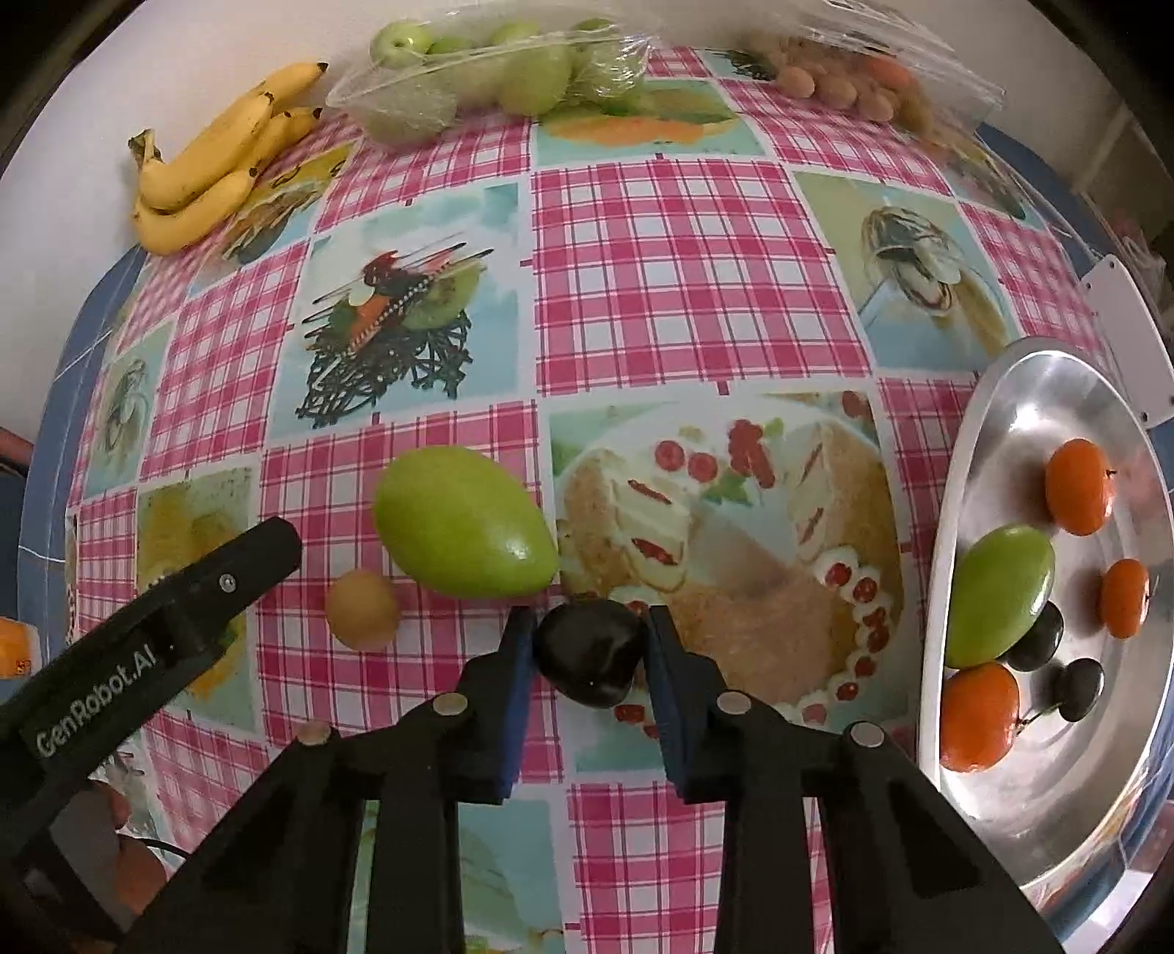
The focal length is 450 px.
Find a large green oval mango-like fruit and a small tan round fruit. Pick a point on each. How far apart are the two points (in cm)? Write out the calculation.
Large green oval mango-like fruit: pixel (458, 525), depth ≈ 10.8 cm
Small tan round fruit: pixel (360, 601), depth ≈ 11.9 cm
Gap across the image ≈ 4.2 cm
Depth gap = 11.9 - 10.8 = 1.1 cm
Total distance = sqrt(gap across the image^2 + depth gap^2) = sqrt(4.2^2 + 1.1^2) = 4.3 cm
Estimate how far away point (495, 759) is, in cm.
6.5
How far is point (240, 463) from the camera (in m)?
0.156
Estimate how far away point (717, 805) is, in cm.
11.3
